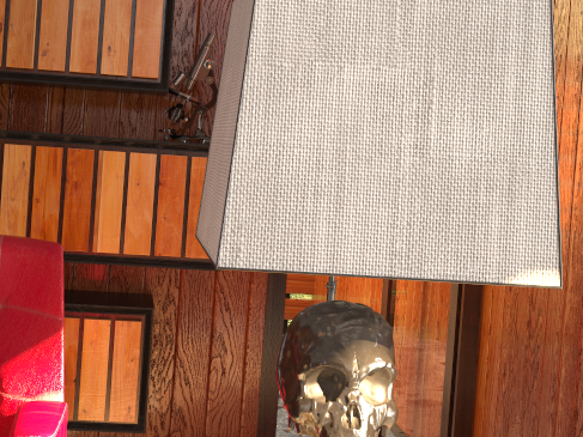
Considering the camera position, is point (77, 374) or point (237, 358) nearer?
point (77, 374)

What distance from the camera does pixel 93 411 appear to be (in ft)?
10.6

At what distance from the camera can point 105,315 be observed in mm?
3255

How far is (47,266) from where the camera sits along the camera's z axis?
92.7 inches

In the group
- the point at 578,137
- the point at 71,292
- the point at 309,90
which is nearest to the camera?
the point at 309,90

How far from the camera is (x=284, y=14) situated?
37.0 inches

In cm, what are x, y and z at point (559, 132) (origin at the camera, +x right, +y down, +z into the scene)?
(78, -25, 312)

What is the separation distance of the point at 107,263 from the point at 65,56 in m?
0.64

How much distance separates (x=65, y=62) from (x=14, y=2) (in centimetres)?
23

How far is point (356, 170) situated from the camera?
949 millimetres

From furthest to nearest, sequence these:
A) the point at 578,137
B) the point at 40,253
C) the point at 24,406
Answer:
the point at 578,137 → the point at 40,253 → the point at 24,406

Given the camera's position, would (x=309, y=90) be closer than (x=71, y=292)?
Yes

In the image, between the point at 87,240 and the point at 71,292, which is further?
the point at 71,292

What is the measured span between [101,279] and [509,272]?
2.70 meters

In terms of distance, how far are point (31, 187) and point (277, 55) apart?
7.82 feet

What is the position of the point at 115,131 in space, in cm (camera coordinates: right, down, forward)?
(-59, -29, 350)

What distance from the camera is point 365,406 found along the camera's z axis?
3.50ft

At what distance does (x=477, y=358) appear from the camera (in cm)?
373

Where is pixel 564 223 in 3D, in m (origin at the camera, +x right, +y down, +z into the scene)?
(0.77, 0.01, 3.05)

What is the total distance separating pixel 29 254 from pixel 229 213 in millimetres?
1563

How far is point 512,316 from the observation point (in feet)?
11.2

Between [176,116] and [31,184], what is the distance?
0.50m

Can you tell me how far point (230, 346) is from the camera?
11.9 ft
